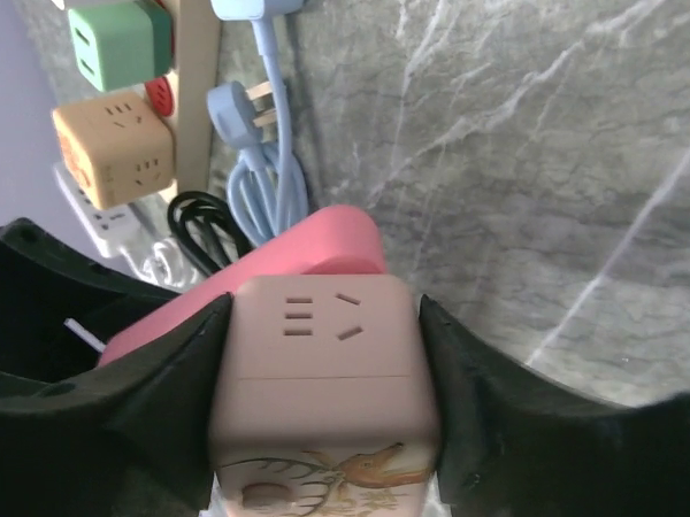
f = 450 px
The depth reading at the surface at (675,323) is 0.160 m.
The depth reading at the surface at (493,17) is 0.157 m.
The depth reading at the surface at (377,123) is 0.217 m.
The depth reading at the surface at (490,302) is 0.217 m.
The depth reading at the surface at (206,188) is 0.377 m.
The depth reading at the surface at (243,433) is 0.101 m.
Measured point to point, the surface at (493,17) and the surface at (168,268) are 0.367 m apart.
